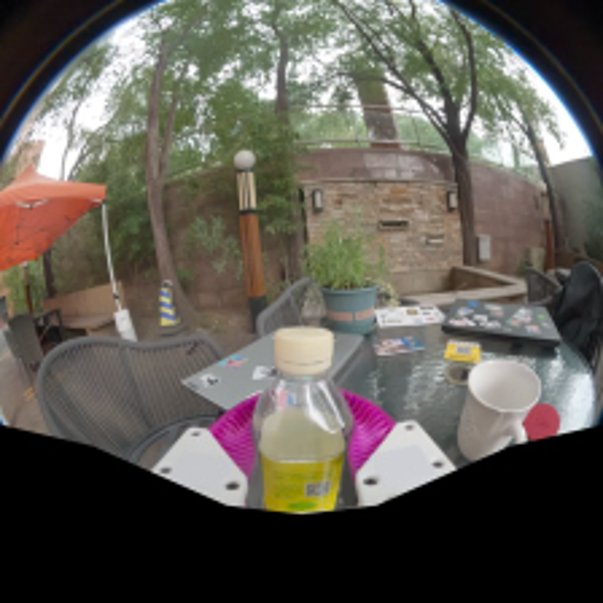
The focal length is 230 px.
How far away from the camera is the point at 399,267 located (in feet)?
11.05

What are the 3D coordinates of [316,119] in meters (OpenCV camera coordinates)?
(0.206, -2.797, 2.837)

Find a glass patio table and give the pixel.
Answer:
(405, 372)

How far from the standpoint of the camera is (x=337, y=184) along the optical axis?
3104 millimetres

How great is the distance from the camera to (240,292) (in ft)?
9.77

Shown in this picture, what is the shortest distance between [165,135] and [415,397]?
3.62m

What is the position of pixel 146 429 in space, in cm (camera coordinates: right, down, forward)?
(-55.0, 45.5, 58.8)

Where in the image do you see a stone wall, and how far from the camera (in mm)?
(405, 203), 3128 mm

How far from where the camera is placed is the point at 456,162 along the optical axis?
2.76 m

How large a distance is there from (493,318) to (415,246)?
3.20 metres

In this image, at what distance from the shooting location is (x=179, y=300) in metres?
2.72

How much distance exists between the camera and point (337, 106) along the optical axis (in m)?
2.75

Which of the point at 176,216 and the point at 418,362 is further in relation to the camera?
the point at 176,216

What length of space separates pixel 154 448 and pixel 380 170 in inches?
152.77

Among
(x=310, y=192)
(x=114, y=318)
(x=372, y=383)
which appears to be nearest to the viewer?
(x=372, y=383)

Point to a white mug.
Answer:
(493, 407)

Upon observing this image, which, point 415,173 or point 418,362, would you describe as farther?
point 415,173

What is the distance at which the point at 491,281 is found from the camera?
234.2cm

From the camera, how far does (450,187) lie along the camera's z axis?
2988 mm

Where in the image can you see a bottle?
(302, 426)

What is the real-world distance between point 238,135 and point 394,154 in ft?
7.66
